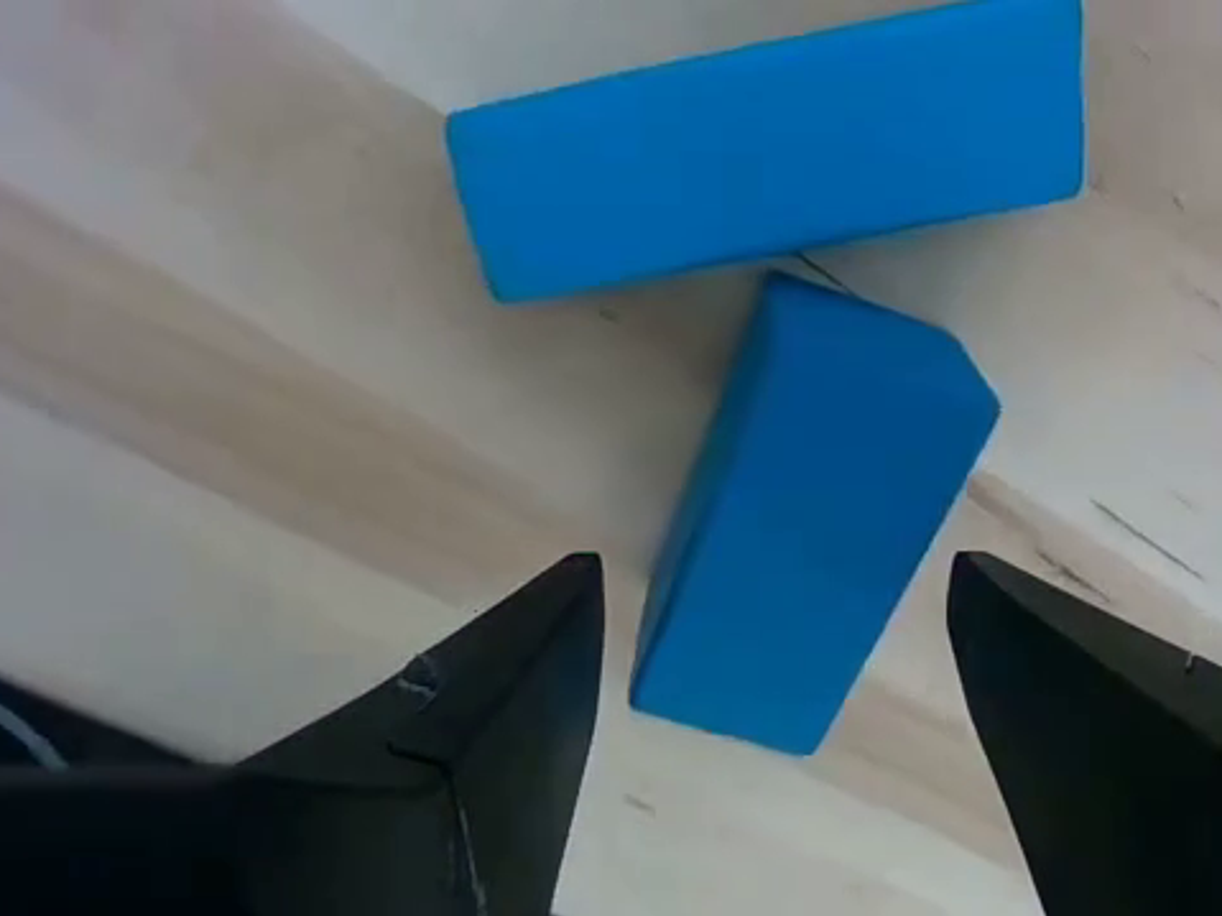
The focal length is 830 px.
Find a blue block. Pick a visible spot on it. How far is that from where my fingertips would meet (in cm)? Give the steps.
Where the fingertips would meet: pixel (800, 593), depth ≈ 10.9 cm
Blue block: pixel (883, 126), depth ≈ 10.2 cm
Forward = object depth - fingertip depth = 10.2 - 10.9 = -0.7 cm
Right of the fingertips ≈ 1.0 cm
Down from the fingertips ≈ -5.9 cm
Distance = √(forward² + right² + down²) = √((-0.7)² + 1.0² + (-5.9)²) = 6.0 cm
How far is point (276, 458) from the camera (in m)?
0.145
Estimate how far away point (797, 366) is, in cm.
10.2
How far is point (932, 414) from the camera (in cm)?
10.6
